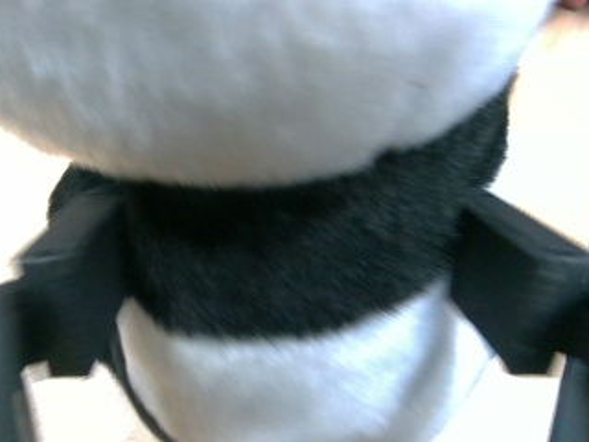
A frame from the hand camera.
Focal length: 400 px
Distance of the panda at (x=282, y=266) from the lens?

approx. 73 millimeters

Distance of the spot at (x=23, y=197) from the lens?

approx. 206 millimeters

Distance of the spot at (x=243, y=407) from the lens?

approx. 81 millimeters

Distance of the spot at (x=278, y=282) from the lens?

approx. 74 millimeters

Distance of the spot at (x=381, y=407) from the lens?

approx. 96 millimeters

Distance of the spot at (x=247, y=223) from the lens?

approx. 72 millimeters

